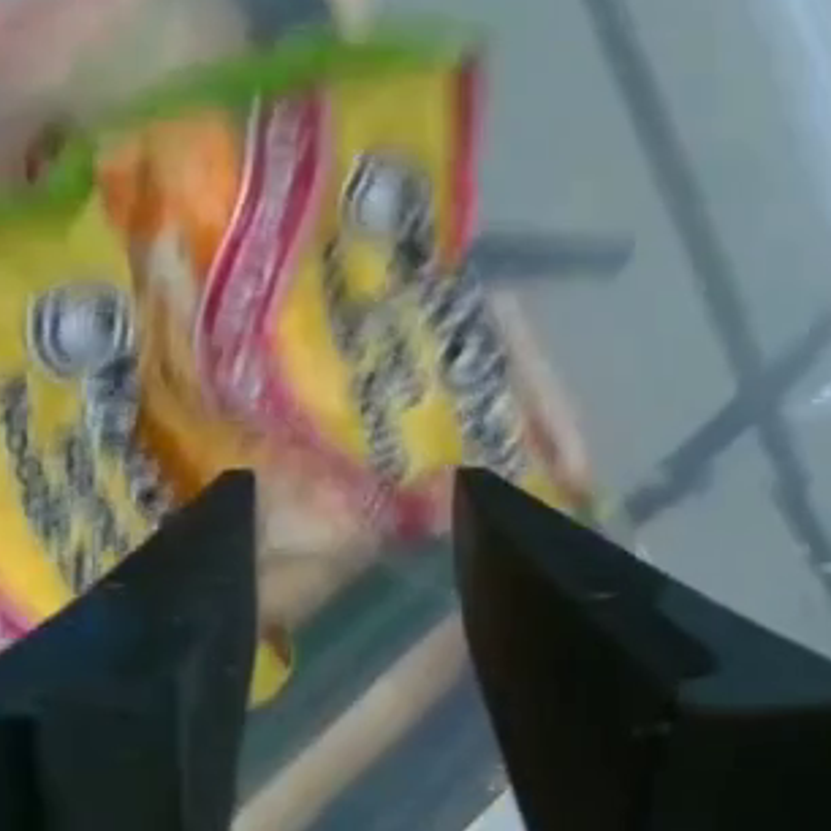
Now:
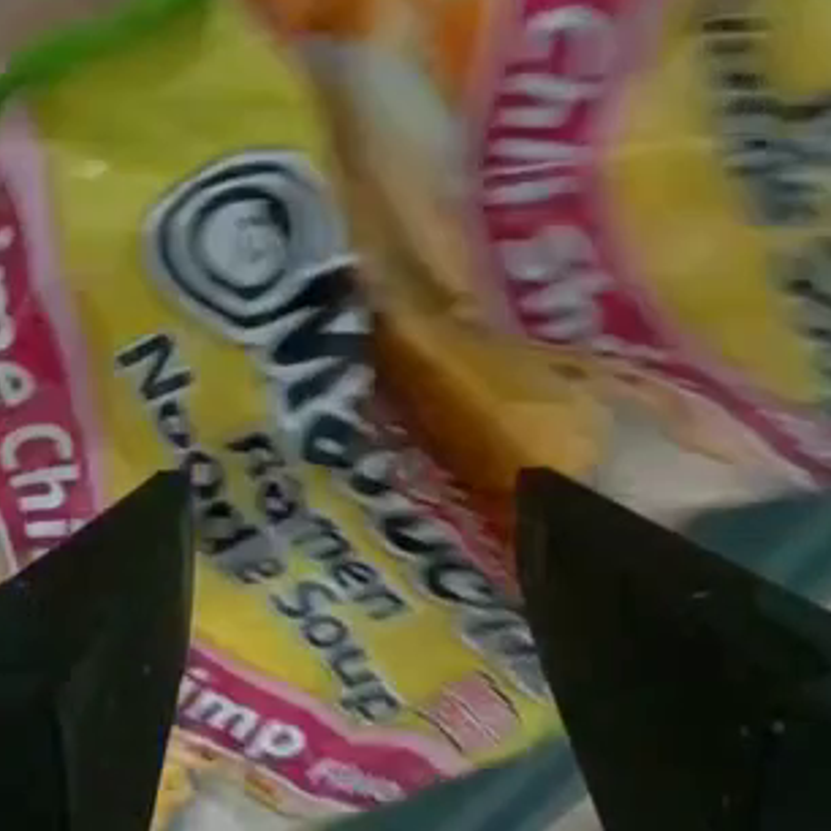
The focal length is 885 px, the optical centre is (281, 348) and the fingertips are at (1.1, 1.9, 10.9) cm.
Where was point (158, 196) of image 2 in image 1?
[40, 297]
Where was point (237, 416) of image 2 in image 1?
[63, 434]
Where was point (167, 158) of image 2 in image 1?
[47, 278]
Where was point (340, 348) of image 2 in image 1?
[129, 403]
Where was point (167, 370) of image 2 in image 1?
[19, 404]
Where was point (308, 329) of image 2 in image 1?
[113, 388]
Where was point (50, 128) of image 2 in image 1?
out of view
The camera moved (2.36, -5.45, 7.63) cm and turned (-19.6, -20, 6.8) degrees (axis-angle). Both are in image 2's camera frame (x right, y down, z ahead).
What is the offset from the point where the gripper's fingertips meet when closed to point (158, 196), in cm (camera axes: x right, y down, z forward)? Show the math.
Same point in image 1: (40, 297)
Lens distortion: small
Without the rotation = (40, 297) rotated by (19.6, 20, -6.8) degrees = (328, -8)
Shift in y = -8 - 196 = -204 px
Pixels from centre = -8 - 348 = -356 px
Depth = (focal length · move down - pixels from centre · move ahead) / shift = (885 · (-5.45) - (-356) · 7.63) / (-204) = (-4823.25 - (-2716.28)) / (-204) = -2106.97 / (-204) = 10.3 cm
Right of the camera = (x - centre x) · depth / focal length = (158 - 281) · 10.3 / 885 = -1.4 cm
Down from the camera = (y - centre y) · depth / focal length = (196 - 348) · 10.3 / 885 = -1.8 cm
From the fingertips = (right, down, depth) - fingertips = (-1.4, -1.8, 10.3) - (1.1, 1.9, 10.9) = (-2.5, -3.7, -0.6) cm
If I closed now, would that point be between the fingertips? no
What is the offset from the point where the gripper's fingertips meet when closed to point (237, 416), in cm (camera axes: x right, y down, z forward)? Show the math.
Same point in image 1: (63, 434)
Lens distortion: small
Without the rotation = (63, 434) rotated by (19.6, 20, -6.8) degrees = (371, 132)
Shift in y = 132 - 416 = -284 px
Pixels from centre = 132 - 348 = -216 px
Depth = (focal length · move down - pixels from centre · move ahead) / shift = (885 · (-5.45) - (-216) · 7.63) / (-284) = (-4823.25 - (-1648.08)) / (-284) = -3175.17 / (-284) = 11.2 cm
Right of the camera = (x - centre x) · depth / focal length = (237 - 281) · 11.2 / 885 = -0.6 cm
Down from the camera = (y - centre y) · depth / focal length = (416 - 348) · 11.2 / 885 = 0.9 cm
From the fingertips = (right, down, depth) - fingertips = (-0.6, 0.9, 11.2) - (1.1, 1.9, 10.9) = (-1.7, -1.0, 0.3) cm
If I closed now, would that point be between the fingertips? maybe
